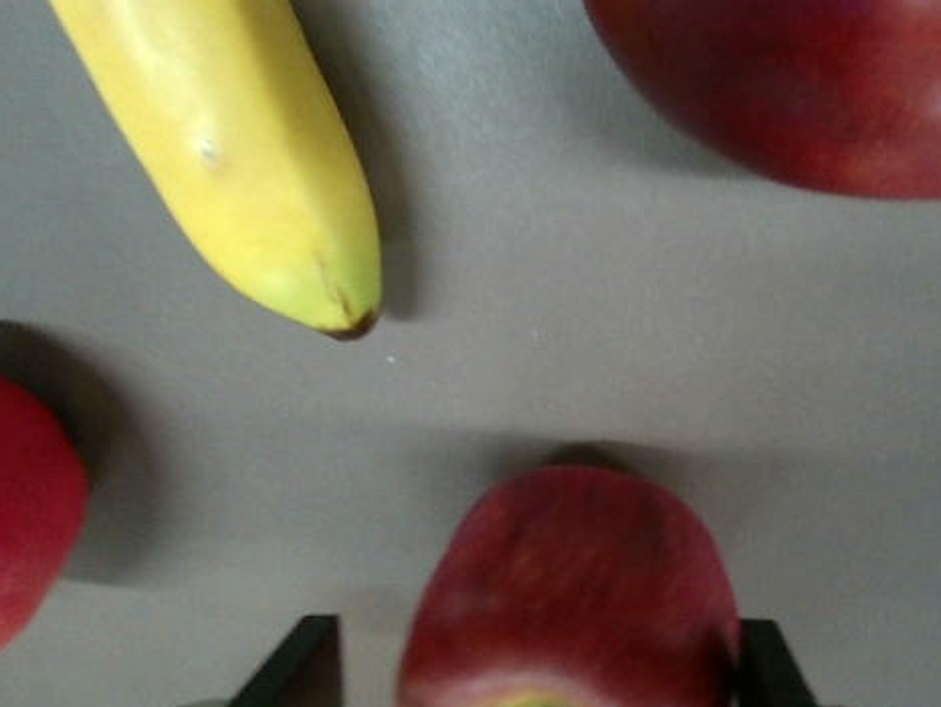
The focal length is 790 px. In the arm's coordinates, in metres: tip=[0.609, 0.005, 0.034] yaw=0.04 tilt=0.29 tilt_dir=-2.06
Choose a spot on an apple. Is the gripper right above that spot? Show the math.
Apple: pixel (564, 671)
Going straight down, the gripper lands at: (536, 670)
Error right in the picture ≈ 0.011 m
Error up in the picture ≈ 0.021 m
Picture right, in the arm's axes = (cos(yaw), sin(yaw)) = (cos(0.04), sin(0.04)) = (0.999, 0.040)
Picture up, in the arm's axes = (-sin(yaw), cos(yaw)) = (-0.040, 0.999)
Move = error right · picture right + error up · picture up = 0.011 · (0.999, 0.040) + 0.021 · (-0.040, 0.999) = (0.010, 0.021) m
Target = tip + move = (0.609, 0.005) + (0.010, 0.021) = (0.619, 0.026) m
Length of the move = √(0.010² + 0.021²) = 0.023 m
Lined up (within 0.02 m)? 0.023 ≥ 0.02, so no
